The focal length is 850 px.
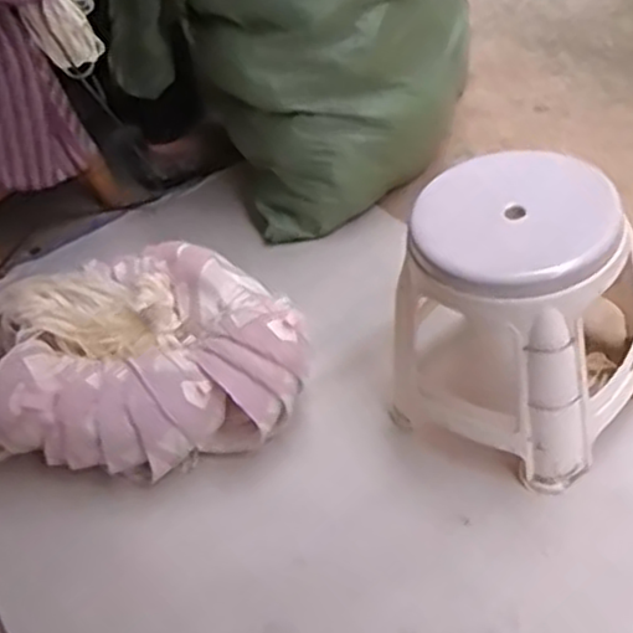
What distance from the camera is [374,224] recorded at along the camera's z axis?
1487 mm

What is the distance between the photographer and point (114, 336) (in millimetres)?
1196

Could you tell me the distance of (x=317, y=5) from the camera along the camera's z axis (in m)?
1.247

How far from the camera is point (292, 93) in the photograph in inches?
51.89

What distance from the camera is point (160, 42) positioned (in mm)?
1391

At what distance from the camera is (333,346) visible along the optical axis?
1.318m

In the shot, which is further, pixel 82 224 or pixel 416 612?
pixel 82 224

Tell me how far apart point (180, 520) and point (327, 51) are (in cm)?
69.7

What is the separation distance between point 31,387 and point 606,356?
29.68 inches

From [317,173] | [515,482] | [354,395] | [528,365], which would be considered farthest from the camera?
[317,173]

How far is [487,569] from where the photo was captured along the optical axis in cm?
97.9

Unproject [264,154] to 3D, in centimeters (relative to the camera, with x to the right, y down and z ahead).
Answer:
(-7.6, -25.5, 139.5)

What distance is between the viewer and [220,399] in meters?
1.105

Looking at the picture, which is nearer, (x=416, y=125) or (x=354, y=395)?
(x=354, y=395)

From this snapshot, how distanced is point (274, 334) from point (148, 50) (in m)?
0.565

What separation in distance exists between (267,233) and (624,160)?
64.6cm

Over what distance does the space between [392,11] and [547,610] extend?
88.0cm

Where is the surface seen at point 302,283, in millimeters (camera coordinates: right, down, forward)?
(-19, -52, 1413)

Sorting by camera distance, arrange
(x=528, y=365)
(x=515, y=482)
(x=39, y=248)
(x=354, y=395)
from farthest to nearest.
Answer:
(x=39, y=248), (x=354, y=395), (x=515, y=482), (x=528, y=365)

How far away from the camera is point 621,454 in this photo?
1045mm

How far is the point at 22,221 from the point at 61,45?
333mm

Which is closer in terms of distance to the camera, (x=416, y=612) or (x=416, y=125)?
(x=416, y=612)

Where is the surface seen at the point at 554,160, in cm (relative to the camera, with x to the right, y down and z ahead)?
(28.8, -18.8, 101.1)
